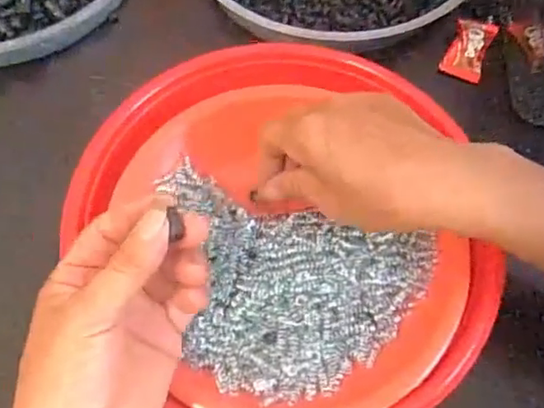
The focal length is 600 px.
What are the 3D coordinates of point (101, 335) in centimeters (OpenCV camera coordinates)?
(-6.9, 5.3, 24.6)

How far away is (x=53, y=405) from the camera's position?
23.8 centimetres

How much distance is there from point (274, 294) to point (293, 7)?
21.5 cm

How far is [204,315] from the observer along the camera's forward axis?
1.055 feet

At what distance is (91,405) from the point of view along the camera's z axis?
0.24m

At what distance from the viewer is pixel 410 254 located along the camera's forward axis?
340 millimetres

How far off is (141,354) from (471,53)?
0.971 ft

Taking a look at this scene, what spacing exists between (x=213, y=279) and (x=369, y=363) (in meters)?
0.09

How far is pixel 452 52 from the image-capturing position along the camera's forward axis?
0.42m

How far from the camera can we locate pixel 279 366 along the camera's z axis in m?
0.31

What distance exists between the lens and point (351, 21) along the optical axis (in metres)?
0.41

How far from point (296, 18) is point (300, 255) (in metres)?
0.18

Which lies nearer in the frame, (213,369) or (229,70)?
(213,369)

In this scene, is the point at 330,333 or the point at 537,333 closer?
the point at 330,333

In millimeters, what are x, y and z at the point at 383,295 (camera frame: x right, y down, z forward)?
(61, 49, 335)

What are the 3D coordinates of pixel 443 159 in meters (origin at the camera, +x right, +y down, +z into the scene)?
(0.089, -0.023, 0.313)

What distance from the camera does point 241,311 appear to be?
12.74 inches

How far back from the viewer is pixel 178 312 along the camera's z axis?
0.29 m

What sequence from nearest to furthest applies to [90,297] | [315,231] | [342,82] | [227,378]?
[90,297]
[227,378]
[315,231]
[342,82]

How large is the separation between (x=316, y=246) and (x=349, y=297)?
33 millimetres

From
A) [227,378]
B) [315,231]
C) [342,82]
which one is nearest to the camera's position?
[227,378]

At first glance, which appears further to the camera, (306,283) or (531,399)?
(531,399)

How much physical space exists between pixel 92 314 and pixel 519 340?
28.0 centimetres
